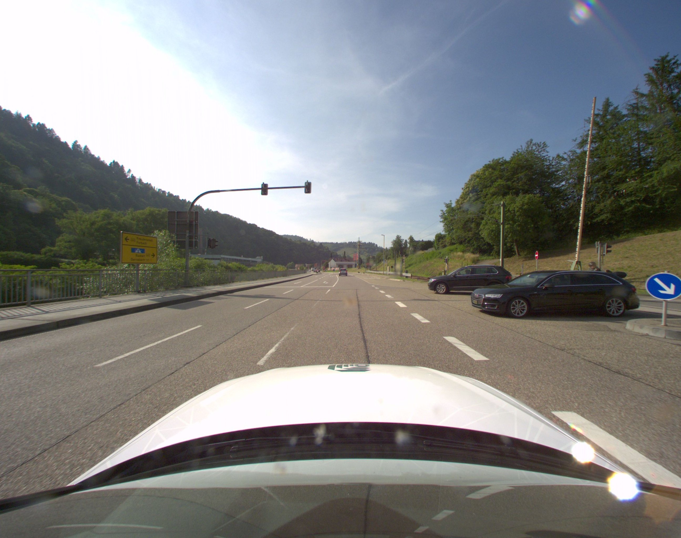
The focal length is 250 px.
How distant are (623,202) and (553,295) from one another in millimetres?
36088

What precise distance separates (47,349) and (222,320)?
3435 millimetres

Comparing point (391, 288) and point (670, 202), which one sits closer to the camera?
point (391, 288)

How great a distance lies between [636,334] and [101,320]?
45.8 ft

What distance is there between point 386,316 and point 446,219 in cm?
4884

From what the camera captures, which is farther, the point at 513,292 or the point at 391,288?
the point at 391,288

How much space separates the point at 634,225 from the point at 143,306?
48.6 m

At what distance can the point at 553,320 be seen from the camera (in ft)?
23.8

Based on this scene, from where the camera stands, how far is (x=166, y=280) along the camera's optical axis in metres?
15.3

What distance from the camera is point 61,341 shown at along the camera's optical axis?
548 centimetres

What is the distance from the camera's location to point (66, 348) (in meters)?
4.98

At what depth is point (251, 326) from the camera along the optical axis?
22.5 feet

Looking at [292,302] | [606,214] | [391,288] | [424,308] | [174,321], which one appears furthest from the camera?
[606,214]

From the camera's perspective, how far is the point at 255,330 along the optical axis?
635cm

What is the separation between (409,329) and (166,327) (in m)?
6.33

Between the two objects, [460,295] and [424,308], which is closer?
[424,308]

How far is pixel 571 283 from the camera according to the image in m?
7.75

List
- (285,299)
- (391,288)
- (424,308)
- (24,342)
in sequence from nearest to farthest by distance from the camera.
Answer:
(24,342) < (424,308) < (285,299) < (391,288)

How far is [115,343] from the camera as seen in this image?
17.4 ft

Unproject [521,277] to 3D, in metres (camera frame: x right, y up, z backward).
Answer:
(6.24, -0.33, -9.03)

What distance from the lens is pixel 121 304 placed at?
31.3ft

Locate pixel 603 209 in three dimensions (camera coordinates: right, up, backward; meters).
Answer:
(32.64, 7.19, -32.21)

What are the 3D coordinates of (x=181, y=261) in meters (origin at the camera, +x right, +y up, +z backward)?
(-12.32, 0.46, -19.14)
